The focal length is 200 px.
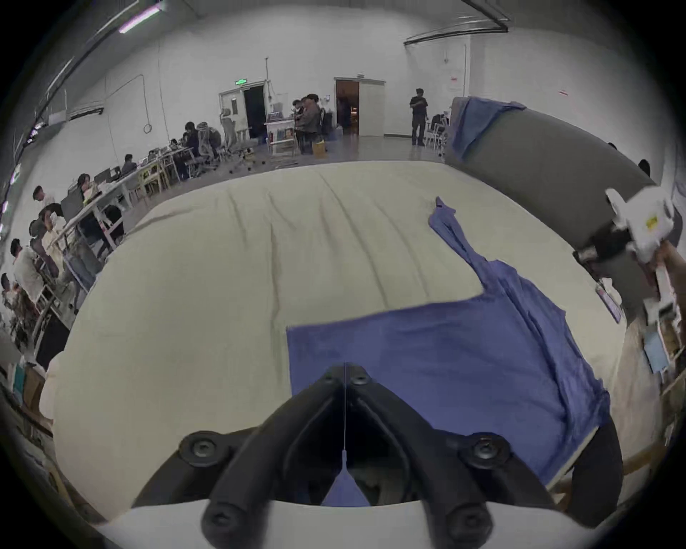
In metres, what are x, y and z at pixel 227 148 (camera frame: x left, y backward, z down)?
(1.956, -2.660, -2.147)

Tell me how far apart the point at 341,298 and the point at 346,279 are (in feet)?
0.154

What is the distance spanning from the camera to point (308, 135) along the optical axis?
3277 millimetres

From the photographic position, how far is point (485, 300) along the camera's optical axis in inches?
13.38

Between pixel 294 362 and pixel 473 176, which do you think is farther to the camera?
pixel 473 176

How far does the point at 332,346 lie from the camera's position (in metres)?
0.287

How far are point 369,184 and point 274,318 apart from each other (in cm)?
66.0

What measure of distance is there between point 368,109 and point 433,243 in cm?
726.1

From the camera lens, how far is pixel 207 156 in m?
3.121

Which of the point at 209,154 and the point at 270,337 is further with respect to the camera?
the point at 209,154

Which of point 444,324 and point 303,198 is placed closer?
point 444,324

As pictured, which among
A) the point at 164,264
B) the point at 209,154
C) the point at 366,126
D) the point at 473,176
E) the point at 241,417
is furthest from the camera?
the point at 366,126

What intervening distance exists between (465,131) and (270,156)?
12.428 ft

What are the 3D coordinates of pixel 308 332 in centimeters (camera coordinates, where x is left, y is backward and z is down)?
(5.3, -30.7, 9.0)

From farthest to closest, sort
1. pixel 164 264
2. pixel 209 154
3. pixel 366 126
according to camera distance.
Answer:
pixel 366 126
pixel 209 154
pixel 164 264

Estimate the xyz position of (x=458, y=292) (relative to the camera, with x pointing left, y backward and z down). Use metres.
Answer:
(-0.227, -0.358, 0.034)

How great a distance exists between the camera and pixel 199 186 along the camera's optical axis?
274.2cm

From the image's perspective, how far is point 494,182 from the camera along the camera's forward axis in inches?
33.30

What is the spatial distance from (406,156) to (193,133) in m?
4.409

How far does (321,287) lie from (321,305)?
1.64 inches

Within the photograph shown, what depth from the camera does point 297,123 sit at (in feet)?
9.950

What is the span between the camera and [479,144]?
32.69 inches

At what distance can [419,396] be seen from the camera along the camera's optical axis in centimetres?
23.0
